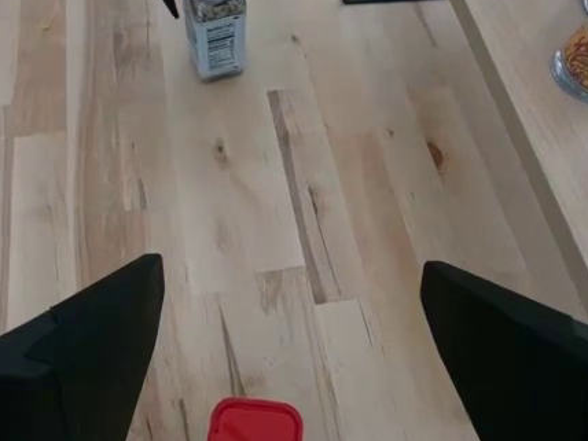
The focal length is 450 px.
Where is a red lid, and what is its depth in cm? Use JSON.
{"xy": [253, 422], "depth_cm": 22.6}
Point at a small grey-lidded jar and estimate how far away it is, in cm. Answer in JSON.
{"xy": [210, 24], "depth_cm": 34.3}
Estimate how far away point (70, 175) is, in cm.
36.6
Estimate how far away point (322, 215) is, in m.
0.36
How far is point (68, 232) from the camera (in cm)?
34.7
